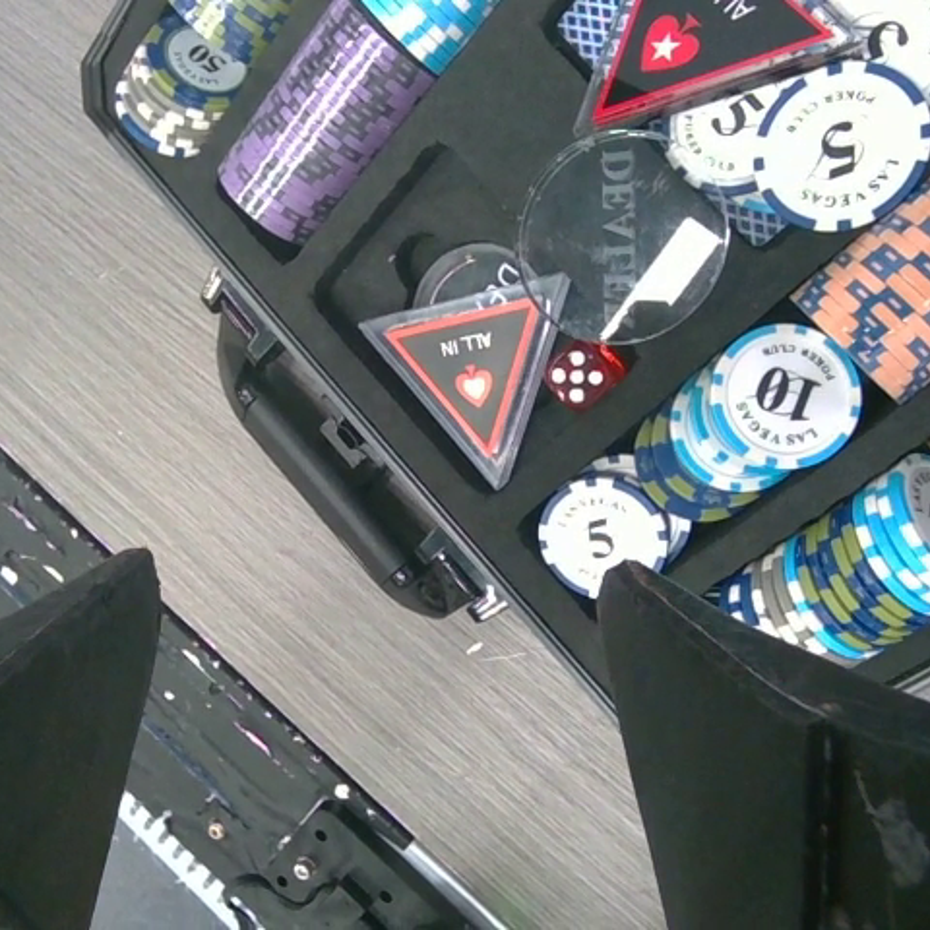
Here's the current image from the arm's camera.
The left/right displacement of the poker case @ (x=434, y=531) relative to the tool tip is 1.8 centimetres right.
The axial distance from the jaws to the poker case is 8.8 centimetres.
